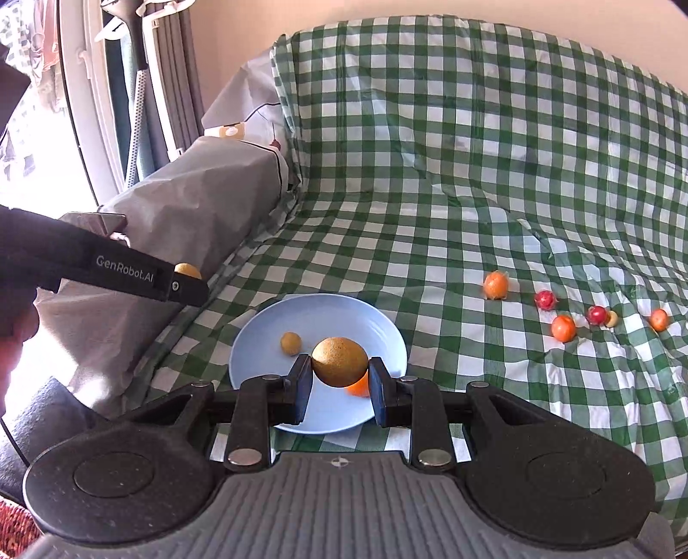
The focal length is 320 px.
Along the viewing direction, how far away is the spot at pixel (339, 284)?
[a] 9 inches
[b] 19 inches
b
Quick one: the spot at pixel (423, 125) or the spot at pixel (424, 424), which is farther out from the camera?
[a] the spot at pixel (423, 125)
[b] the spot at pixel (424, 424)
a
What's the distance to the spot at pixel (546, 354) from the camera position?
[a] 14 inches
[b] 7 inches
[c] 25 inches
a
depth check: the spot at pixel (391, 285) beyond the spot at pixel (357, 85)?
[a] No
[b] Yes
a
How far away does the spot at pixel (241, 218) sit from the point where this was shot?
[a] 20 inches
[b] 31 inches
a
